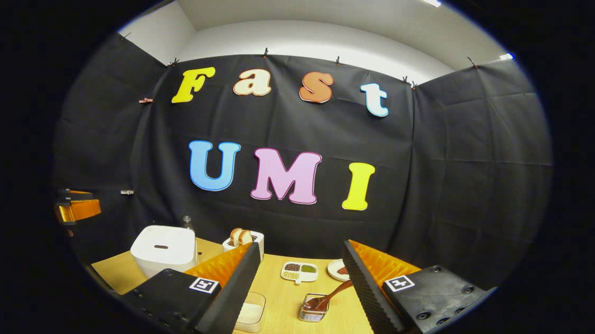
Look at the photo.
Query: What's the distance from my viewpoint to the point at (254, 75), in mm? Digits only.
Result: 913
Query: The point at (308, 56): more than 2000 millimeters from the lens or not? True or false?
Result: false
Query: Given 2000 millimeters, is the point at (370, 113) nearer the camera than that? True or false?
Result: true
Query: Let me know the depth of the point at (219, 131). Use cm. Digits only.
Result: 89.0
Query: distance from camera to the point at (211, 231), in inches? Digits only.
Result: 34.4
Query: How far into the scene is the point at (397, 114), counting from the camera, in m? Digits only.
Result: 0.928
